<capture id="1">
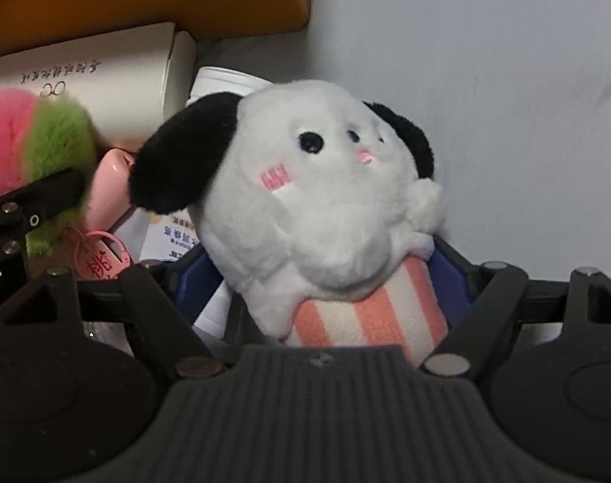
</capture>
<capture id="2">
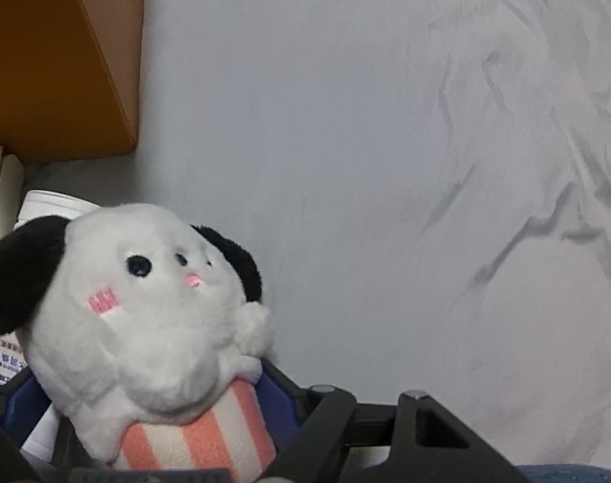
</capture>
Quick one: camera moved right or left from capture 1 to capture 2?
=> right
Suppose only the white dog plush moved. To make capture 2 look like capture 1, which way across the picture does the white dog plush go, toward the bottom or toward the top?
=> toward the top
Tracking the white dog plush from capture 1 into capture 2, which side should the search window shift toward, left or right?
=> left
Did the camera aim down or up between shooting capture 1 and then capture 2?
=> up
